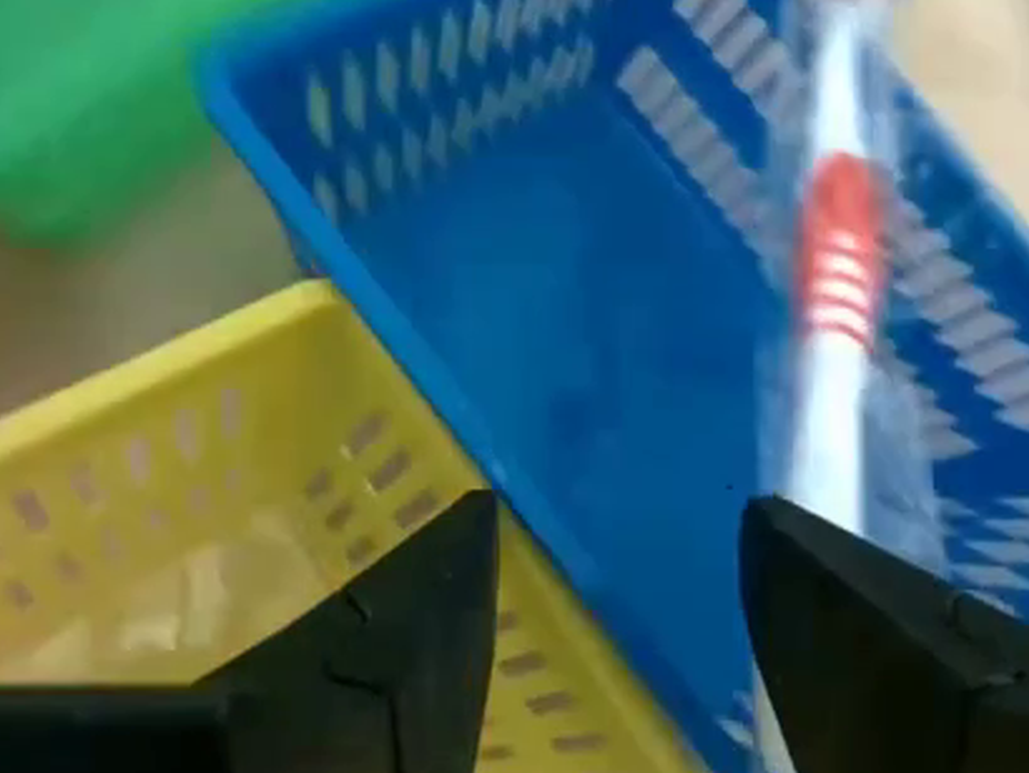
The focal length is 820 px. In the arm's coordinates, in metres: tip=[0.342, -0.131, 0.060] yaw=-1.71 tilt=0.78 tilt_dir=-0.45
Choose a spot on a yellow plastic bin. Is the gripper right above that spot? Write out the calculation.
Yellow plastic bin: pixel (199, 540)
Going straight down, the gripper lands at: (498, 580)
Error right in the picture: about -0.057 m
Error up in the picture: about 0.004 m
Picture right, in the arm's axes = (cos(yaw), sin(yaw)) = (cos(-1.71), sin(-1.71)) = (-0.139, -0.990)
Picture up, in the arm's axes = (-sin(yaw), cos(yaw)) = (0.990, -0.139)
Move = error right * picture right + error up * picture up = -0.057 * (-0.139, -0.990) + 0.004 * (0.990, -0.139) = (0.012, 0.056) m
Target = tip + move = (0.342, -0.131) + (0.012, 0.056) = (0.354, -0.075) m
Distance to move = sqrt(0.012^2 + 0.056^2) = 0.057 m
Lined up (within 0.02 m)? 0.057 >= 0.02, so no
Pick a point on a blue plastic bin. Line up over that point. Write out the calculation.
Blue plastic bin: pixel (495, 116)
Going straight down, the gripper lands at: (498, 580)
Error right in the picture: about -0.007 m
Error up in the picture: about 0.101 m
Picture right, in the arm's axes = (cos(yaw), sin(yaw)) = (cos(-1.71), sin(-1.71)) = (-0.139, -0.990)
Picture up, in the arm's axes = (-sin(yaw), cos(yaw)) = (0.990, -0.139)
Move = error right * picture right + error up * picture up = -0.007 * (-0.139, -0.990) + 0.101 * (0.990, -0.139) = (0.101, -0.007) m
Target = tip + move = (0.342, -0.131) + (0.101, -0.007) = (0.443, -0.138) m
Distance to move = sqrt(0.101^2 + (-0.007)^2) = 0.101 m
Lined up before moving (within 0.02 m)? 0.101 >= 0.02, so no
